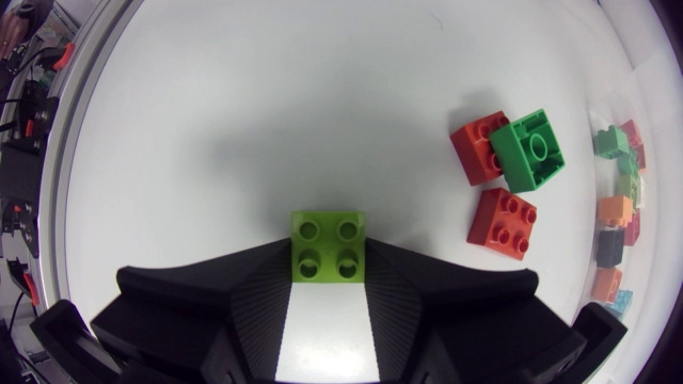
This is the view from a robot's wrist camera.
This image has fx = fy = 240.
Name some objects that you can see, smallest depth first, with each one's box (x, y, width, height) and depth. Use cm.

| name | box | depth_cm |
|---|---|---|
| red toy brick | [467, 188, 70, 72] | 9.9 |
| red toy brick | [450, 111, 59, 75] | 10.5 |

